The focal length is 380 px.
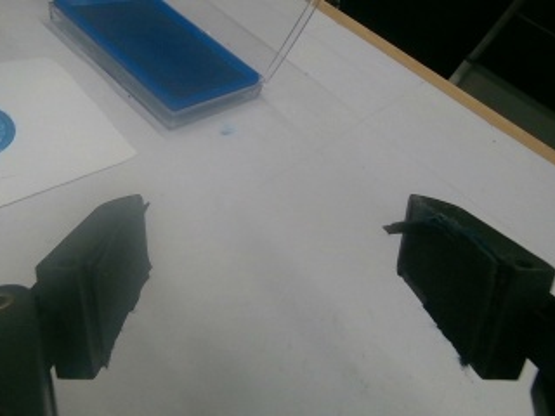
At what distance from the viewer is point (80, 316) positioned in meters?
0.065

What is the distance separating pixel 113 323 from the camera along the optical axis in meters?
0.076

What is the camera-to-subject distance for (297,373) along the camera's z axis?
0.159 m

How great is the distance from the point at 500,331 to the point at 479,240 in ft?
0.059

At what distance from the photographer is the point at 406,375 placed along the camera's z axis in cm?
17.7

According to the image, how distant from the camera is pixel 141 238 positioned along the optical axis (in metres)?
0.093

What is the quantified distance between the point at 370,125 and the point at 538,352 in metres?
0.261

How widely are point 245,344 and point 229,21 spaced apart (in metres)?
0.307

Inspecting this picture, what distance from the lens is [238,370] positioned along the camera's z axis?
150mm

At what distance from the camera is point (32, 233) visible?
0.154 meters

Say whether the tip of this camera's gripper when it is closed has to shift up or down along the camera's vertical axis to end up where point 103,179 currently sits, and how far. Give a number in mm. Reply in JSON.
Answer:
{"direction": "up", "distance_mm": 23}

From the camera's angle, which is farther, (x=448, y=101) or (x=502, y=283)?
(x=448, y=101)

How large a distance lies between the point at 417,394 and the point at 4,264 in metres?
0.185

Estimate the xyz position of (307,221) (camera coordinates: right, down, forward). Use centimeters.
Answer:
(1.7, 0.7, 21.9)

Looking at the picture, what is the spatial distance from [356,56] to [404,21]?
1420 mm

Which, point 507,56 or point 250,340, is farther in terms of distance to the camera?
point 507,56

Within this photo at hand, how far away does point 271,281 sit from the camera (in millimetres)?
184

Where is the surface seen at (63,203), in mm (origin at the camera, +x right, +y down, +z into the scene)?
(-101, -2, 169)

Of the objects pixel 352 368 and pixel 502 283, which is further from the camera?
pixel 352 368

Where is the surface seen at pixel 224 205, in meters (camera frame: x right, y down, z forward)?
(-0.029, -0.001, 0.204)

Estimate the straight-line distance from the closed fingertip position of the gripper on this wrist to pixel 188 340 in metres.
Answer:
0.069

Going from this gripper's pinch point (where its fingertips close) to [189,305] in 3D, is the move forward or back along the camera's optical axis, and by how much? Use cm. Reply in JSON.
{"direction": "forward", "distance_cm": 4.8}

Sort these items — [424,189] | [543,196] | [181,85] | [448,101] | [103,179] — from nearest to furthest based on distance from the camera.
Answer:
1. [103,179]
2. [181,85]
3. [424,189]
4. [543,196]
5. [448,101]

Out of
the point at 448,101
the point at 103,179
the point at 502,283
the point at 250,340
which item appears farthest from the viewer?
the point at 448,101

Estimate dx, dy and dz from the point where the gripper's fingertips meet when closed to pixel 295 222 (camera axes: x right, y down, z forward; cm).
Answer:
(1.1, 0.0, 10.2)

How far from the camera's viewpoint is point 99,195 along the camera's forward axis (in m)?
0.179

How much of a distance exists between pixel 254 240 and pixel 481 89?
1.672 metres
